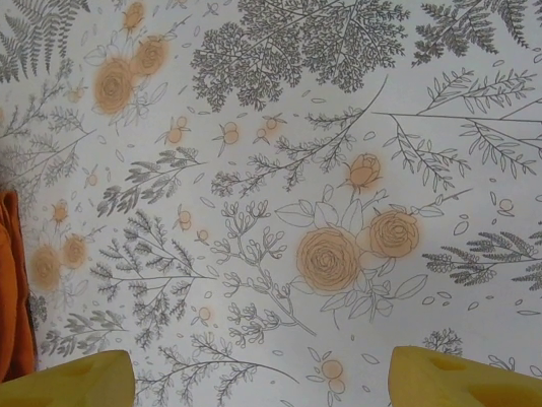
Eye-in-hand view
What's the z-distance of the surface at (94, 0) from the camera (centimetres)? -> 32.8
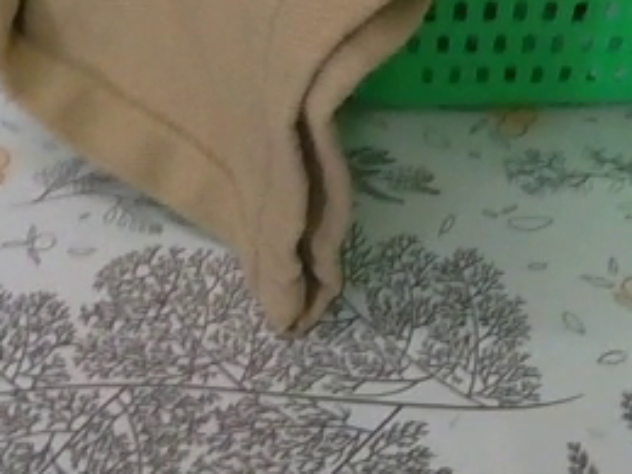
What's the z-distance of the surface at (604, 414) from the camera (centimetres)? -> 20.3
